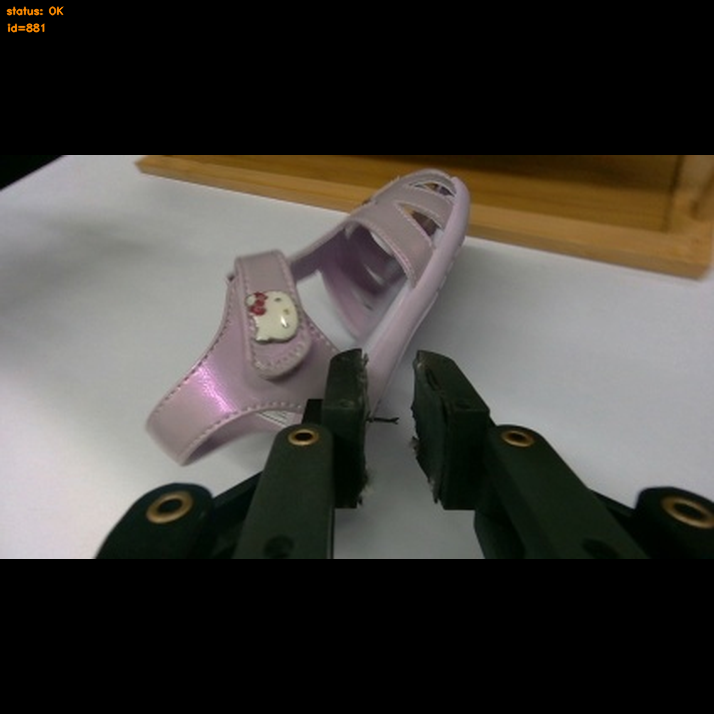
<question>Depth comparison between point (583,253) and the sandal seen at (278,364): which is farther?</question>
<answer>point (583,253)</answer>
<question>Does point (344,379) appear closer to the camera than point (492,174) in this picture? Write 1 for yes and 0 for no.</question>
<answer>1</answer>
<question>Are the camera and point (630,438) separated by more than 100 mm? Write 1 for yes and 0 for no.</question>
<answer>1</answer>
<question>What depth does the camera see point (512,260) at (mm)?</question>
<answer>206</answer>
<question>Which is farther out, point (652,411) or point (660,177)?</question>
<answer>point (660,177)</answer>
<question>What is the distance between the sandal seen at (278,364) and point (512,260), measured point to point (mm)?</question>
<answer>166</answer>
